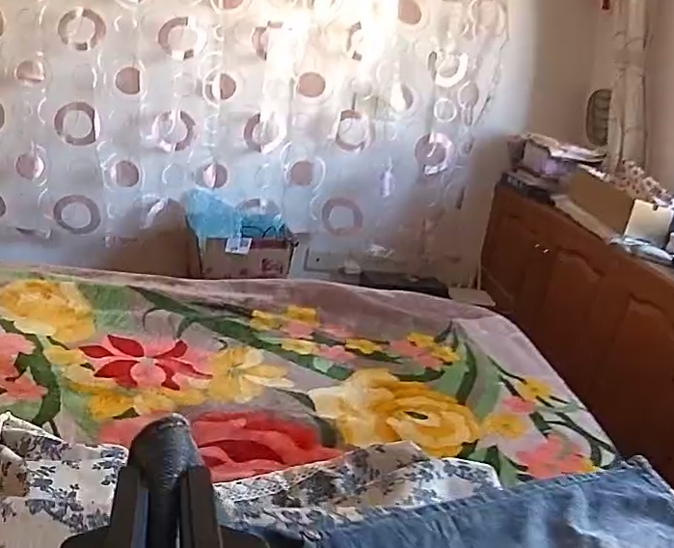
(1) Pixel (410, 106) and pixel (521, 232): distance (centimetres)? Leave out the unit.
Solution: 59.6
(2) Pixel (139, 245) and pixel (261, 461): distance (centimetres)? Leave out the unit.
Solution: 129.2
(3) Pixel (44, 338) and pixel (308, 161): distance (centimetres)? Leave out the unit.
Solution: 123.7
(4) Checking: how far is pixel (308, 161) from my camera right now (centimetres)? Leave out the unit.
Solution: 201.6
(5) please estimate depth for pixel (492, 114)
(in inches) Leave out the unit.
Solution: 83.8
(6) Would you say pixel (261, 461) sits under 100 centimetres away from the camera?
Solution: yep
